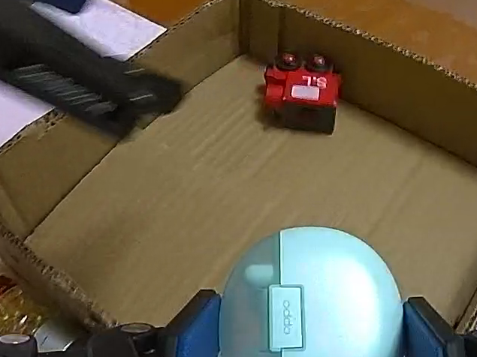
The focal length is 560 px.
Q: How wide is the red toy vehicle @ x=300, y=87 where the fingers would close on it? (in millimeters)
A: Roughly 51 millimeters
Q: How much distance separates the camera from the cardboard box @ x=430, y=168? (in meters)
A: Roughly 0.371 meters
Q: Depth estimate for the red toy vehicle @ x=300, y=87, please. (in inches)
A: Roughly 14.4 inches
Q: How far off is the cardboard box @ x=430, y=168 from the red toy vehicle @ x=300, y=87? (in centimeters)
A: Roughly 10.2 centimeters
